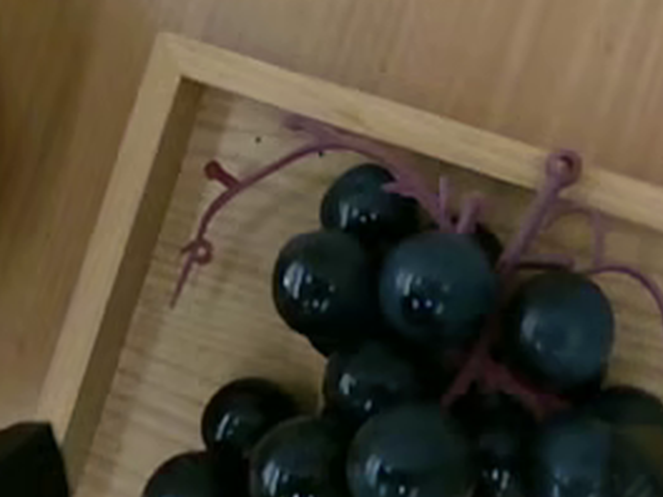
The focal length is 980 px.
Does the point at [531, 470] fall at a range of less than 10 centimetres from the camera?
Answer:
no
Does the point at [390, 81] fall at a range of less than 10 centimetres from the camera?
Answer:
no
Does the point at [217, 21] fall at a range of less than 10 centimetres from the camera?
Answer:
no
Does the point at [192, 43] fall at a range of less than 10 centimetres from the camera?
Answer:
no
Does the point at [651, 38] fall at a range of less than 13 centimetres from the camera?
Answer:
no
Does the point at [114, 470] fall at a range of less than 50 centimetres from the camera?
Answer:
yes
